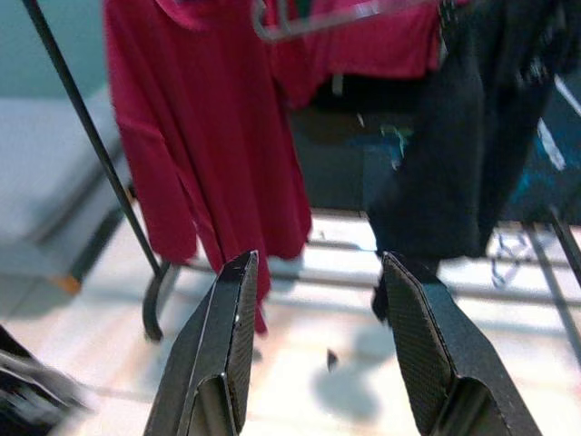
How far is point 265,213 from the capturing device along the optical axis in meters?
0.749

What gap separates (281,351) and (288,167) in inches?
18.32

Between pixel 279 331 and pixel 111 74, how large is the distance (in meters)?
0.708

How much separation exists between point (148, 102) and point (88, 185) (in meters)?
0.592

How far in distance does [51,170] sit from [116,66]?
599 millimetres

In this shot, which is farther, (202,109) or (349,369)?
(349,369)

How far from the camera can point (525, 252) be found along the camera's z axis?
1.029 m

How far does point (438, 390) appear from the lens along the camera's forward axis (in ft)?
0.237

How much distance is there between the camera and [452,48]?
1.275 feet

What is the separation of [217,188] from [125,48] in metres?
0.231

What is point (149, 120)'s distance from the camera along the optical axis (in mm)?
461

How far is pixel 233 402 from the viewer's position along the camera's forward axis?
0.072m

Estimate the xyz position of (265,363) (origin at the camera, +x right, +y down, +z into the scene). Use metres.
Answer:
(-0.059, 0.362, 0.881)

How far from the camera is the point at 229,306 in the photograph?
84mm

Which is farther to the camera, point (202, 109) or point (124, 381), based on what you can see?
point (124, 381)

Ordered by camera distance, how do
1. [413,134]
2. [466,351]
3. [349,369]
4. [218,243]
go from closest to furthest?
[466,351] < [413,134] < [218,243] < [349,369]

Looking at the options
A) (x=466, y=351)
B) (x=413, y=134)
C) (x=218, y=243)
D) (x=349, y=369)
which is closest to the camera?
(x=466, y=351)

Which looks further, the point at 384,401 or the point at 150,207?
the point at 384,401

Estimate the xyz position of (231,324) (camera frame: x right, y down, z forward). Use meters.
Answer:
(-0.013, 0.024, 0.080)

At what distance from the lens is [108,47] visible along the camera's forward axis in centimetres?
42.5

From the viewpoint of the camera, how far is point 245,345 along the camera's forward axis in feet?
0.282

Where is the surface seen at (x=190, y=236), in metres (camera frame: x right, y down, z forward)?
(-0.146, 0.035, 0.541)

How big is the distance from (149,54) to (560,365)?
3.332ft
